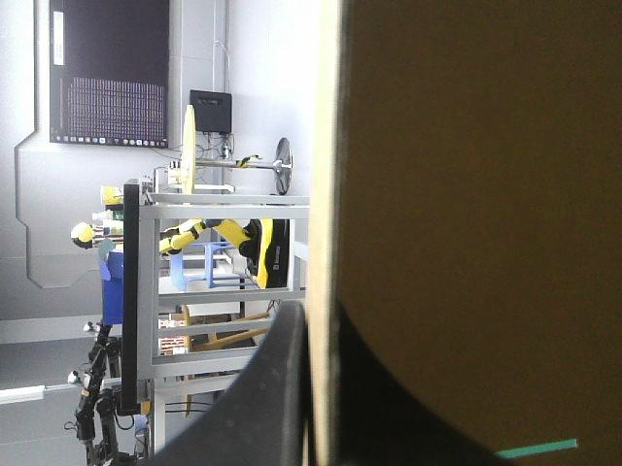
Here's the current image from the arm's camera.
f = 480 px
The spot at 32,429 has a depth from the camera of 3.5m.
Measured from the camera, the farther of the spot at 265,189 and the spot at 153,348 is the spot at 265,189.
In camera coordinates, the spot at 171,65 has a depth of 4.8m.
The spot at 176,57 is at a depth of 4.8m.
